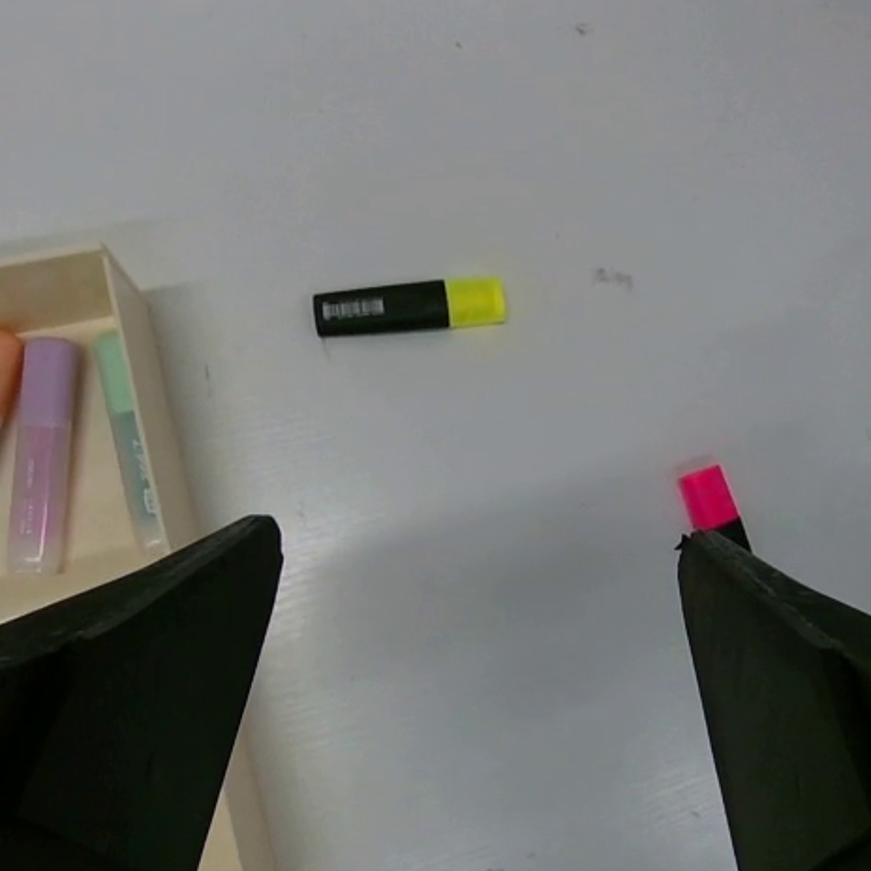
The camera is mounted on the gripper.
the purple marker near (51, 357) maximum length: 11.8 centimetres
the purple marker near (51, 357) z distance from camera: 36.4 centimetres
